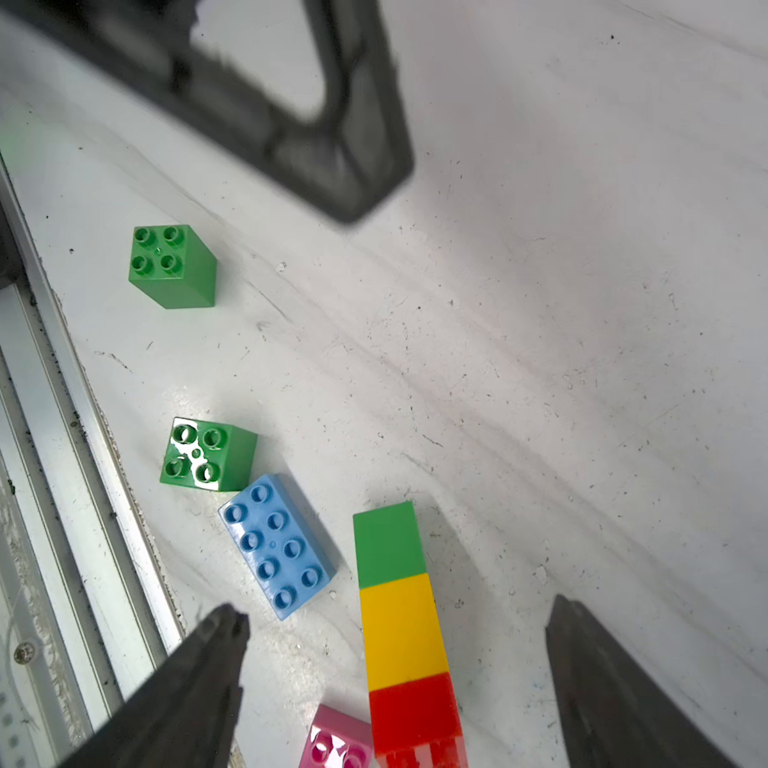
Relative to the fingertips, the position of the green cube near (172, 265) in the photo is higher.
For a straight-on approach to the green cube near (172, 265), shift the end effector 125 mm left and 37 mm up.
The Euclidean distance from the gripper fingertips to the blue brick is 142 mm.
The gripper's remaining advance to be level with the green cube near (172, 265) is 174 mm.
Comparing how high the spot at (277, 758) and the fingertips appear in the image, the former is lower.
